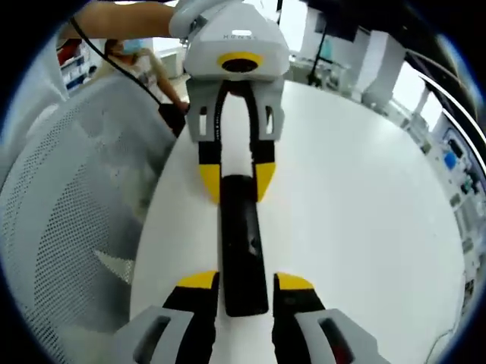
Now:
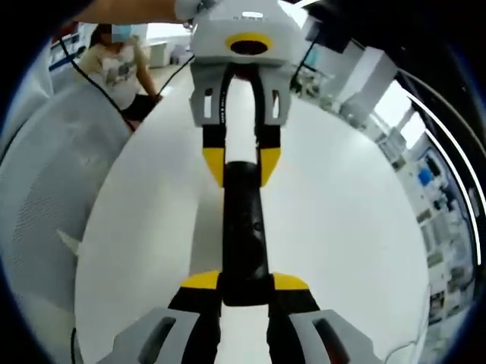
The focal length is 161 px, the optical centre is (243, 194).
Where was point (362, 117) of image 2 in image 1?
[383, 104]
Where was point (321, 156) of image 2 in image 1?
[372, 149]
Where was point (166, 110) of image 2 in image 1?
hidden
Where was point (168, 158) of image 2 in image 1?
[235, 160]
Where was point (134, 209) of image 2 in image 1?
[206, 224]
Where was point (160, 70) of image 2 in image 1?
[174, 80]
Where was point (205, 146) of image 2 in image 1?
moved
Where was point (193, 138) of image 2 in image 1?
hidden
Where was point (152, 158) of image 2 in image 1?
hidden
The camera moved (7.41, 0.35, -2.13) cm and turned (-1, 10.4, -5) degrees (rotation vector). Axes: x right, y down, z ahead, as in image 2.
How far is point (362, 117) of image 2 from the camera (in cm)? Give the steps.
Same point in image 1: (383, 104)
Lens distortion: too large to triangulate
Depth ≈ 160.2 cm
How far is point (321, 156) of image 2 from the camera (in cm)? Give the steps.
Same point in image 1: (372, 149)
Lens distortion: too large to triangulate
Depth ≈ 37.6 cm
